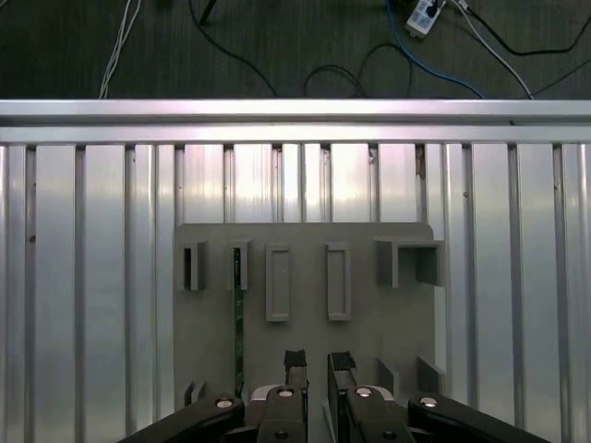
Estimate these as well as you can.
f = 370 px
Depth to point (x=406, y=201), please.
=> I'd estimate 301 mm.
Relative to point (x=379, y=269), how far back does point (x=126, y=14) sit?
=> Something like 849 mm.
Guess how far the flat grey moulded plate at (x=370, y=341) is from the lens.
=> Approximately 289 mm.
